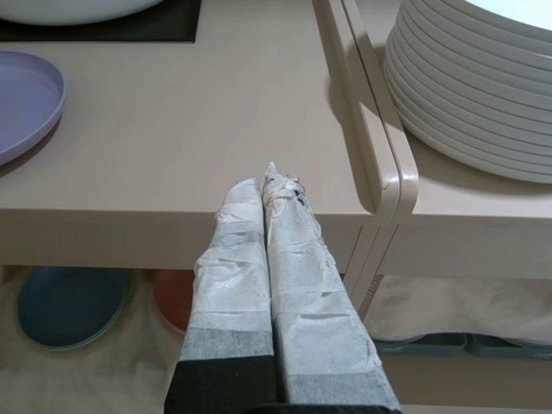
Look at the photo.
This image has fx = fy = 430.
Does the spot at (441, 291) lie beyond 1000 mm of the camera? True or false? false
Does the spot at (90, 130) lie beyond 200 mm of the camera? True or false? true
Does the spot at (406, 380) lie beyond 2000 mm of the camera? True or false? false
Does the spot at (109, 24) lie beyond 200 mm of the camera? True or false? true
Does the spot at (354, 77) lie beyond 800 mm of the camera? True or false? false
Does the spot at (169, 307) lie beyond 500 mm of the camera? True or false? true
